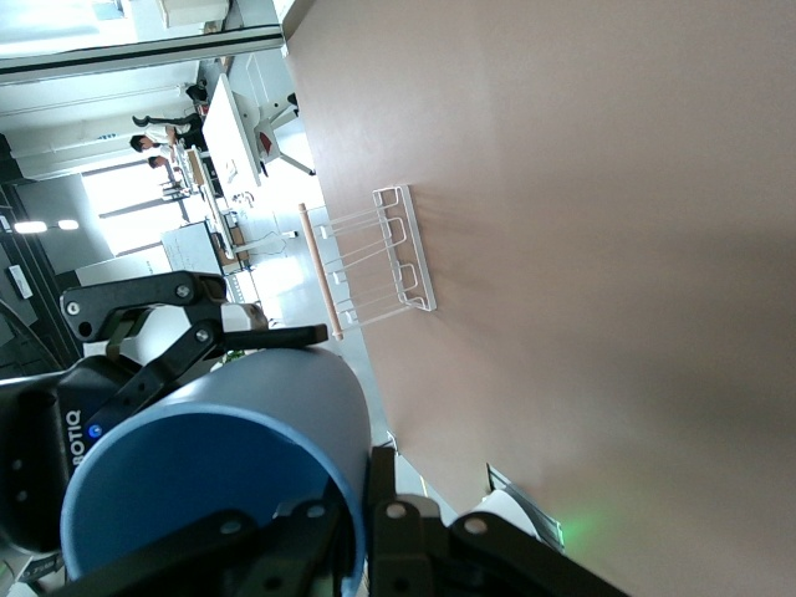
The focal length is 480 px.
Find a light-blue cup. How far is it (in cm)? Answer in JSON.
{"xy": [253, 438], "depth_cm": 19.1}
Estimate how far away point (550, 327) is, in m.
0.592
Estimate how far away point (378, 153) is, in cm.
86.9
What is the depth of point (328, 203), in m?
1.235
